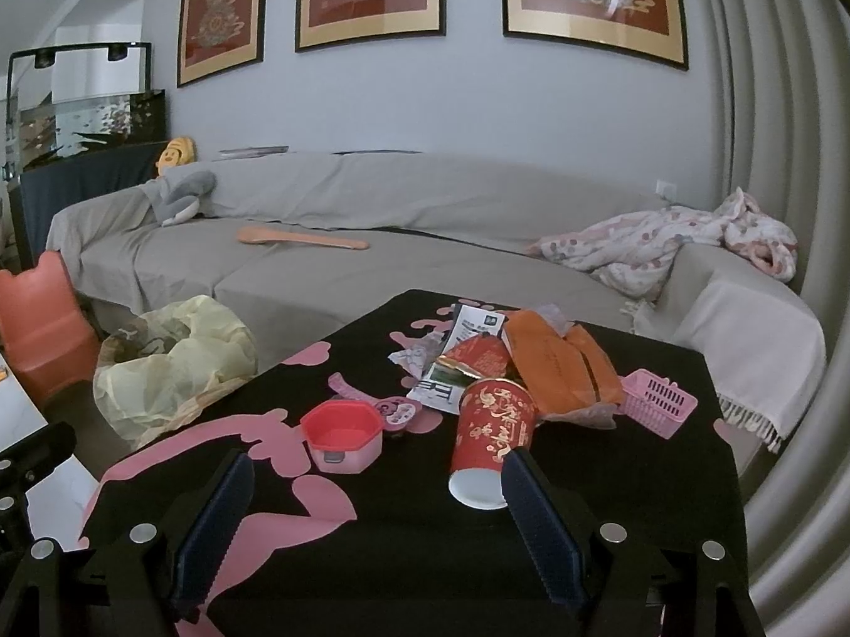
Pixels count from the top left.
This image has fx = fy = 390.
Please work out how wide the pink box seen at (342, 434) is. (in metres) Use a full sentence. In reality, the pink box seen at (342, 434) is 0.064 meters wide.
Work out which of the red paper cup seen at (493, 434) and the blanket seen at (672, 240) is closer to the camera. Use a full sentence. Between the red paper cup seen at (493, 434) and the blanket seen at (672, 240), the one more in the foreground is the red paper cup.
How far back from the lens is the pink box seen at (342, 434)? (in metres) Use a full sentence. From the viewpoint of this photo, the pink box seen at (342, 434) is 0.325 meters away.
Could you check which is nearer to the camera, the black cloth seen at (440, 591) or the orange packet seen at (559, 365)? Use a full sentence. In the comparison between the black cloth seen at (440, 591) and the orange packet seen at (559, 365), the closer to the camera is the black cloth.
